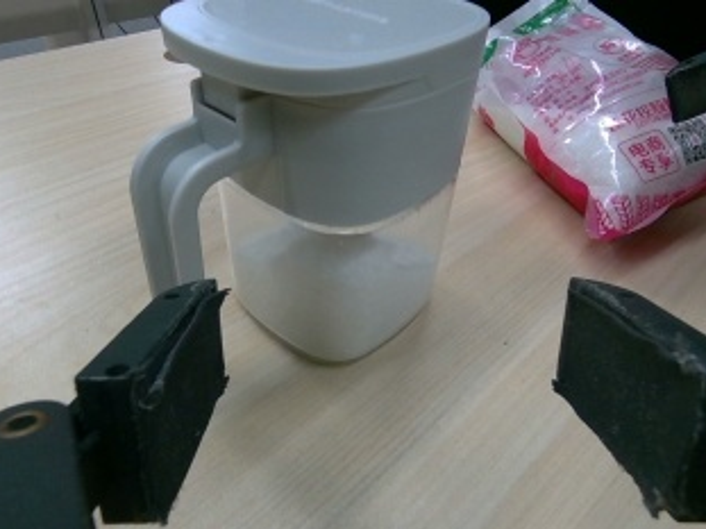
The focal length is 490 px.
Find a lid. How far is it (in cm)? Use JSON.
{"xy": [303, 48], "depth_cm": 11.7}
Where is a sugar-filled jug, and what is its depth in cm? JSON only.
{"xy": [332, 87], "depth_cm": 11.0}
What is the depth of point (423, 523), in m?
0.147
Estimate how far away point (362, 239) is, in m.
0.153
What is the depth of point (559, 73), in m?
0.279
